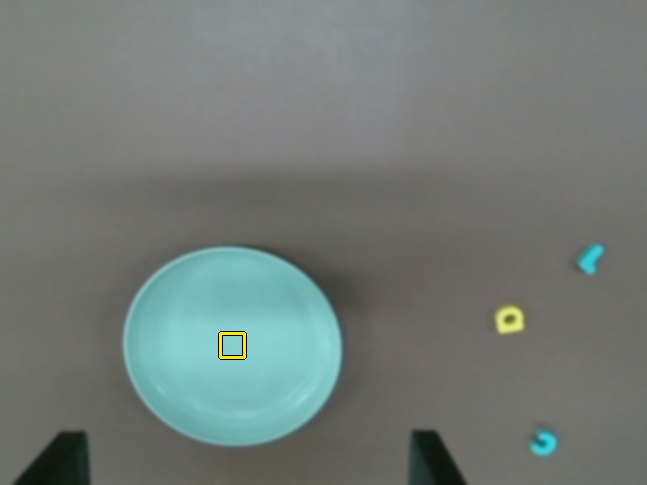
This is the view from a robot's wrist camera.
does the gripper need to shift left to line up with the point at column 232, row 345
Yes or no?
Yes
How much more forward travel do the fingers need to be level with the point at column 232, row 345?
34.5cm
